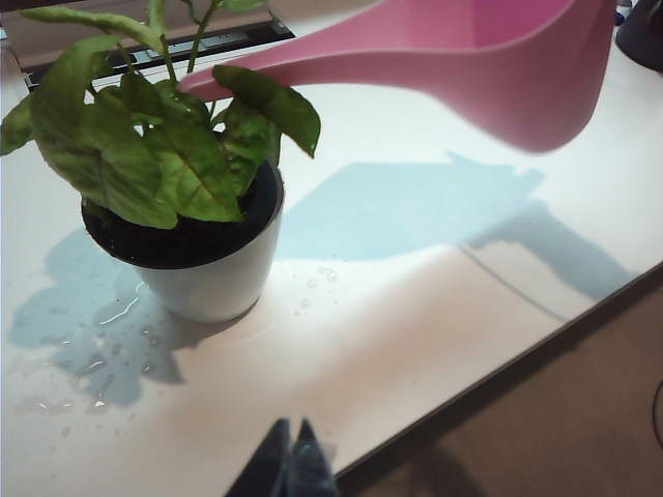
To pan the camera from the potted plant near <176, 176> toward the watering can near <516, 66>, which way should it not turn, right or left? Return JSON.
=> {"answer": "left"}
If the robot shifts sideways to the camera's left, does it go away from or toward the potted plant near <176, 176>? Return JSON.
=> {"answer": "toward"}
